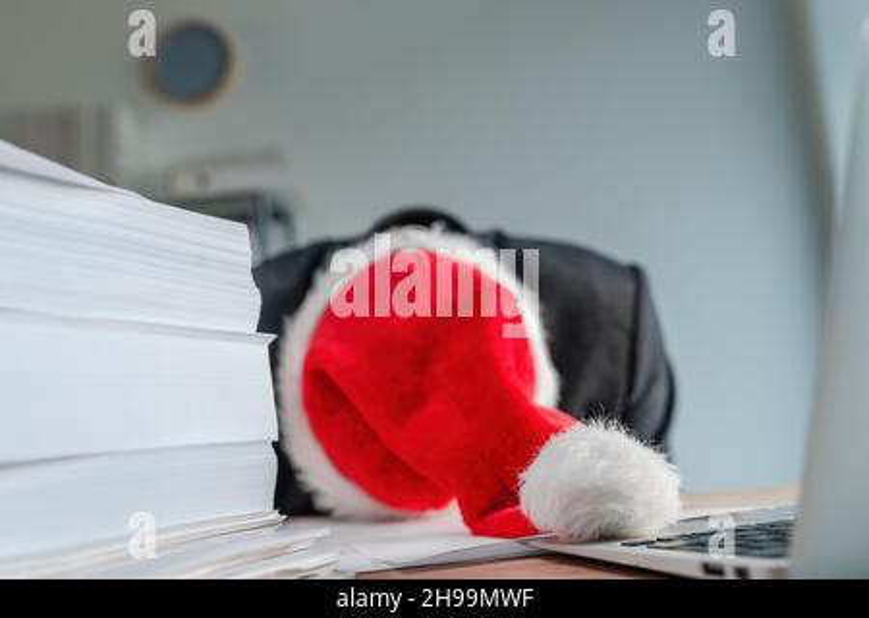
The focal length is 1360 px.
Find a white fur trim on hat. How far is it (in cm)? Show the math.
Position in the image: (306, 327)
Edge pixels: (290, 458), (491, 253)
Size in the image = sqrt((491 - 290)^2 + (458 - 253)^2) = 287 px
Real size ≈ 24.8 cm
Depth = focal length * real size / size in the image = 1360 * 24.8 / 287 = 117.5 cm
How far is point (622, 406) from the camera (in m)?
1.56
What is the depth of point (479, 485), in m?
0.97
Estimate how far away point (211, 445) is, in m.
0.78
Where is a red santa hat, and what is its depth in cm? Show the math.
Position in the image: (448, 402)
Edge pixels: (302, 309), (657, 530)
Size in the image = sqrt((657 - 302)^2 + (530 - 309)^2) = 418 px
Real size ≈ 33.2 cm
Depth = focal length * real size / size in the image = 1360 * 33.2 / 418 = 108.0 cm
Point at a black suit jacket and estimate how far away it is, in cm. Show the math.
Position in the image: (572, 323)
Edge pixels: (263, 300), (665, 350)
Size in the image = sqrt((665 - 263)^2 + (350 - 300)^2) = 405 px
Real size ≈ 47.5 cm
Depth = focal length * real size / size in the image = 1360 * 47.5 / 405 = 159.5 cm
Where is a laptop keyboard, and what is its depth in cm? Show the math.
Position in the image: (740, 535)
Edge pixels: (622, 545), (790, 535)
Size in the image = sqrt((790 - 622)^2 + (545 - 535)^2) = 168 px
Real size ≈ 9.4 cm
Depth = focal length * real size / size in the image = 1360 * 9.4 / 168 = 76.1 cm
